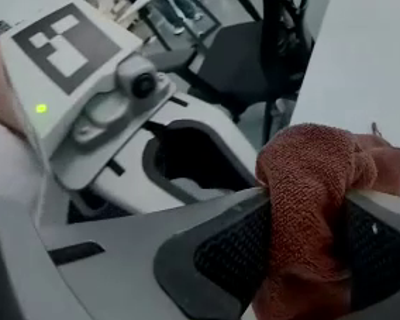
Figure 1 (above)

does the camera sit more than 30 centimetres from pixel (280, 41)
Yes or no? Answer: Yes.
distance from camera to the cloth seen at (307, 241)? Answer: Maybe 8.9 centimetres.
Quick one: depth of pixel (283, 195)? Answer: 9.2 centimetres.
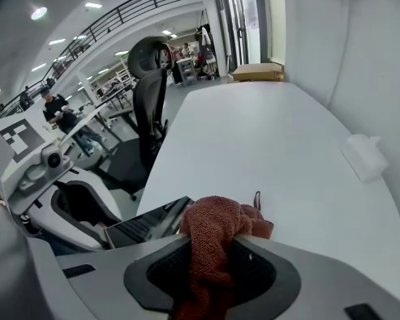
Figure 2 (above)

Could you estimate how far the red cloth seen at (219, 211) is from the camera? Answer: It's about 9.3 centimetres away.
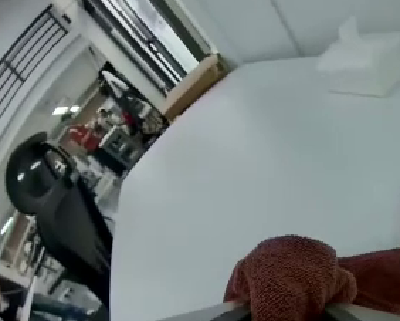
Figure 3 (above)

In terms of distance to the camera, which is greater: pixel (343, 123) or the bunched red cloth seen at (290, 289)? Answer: That's pixel (343, 123).
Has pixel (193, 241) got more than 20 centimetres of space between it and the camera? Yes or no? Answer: Yes.
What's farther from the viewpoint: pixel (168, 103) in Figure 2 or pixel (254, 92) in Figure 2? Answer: The farther one is pixel (168, 103) in Figure 2.
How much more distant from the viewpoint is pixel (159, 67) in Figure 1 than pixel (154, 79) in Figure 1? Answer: About 56.1 centimetres further away.
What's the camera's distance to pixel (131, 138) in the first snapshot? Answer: Depth: 16.2 centimetres.
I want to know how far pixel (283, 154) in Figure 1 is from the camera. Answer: That's 9.8 centimetres.
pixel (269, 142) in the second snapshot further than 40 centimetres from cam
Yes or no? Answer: No.
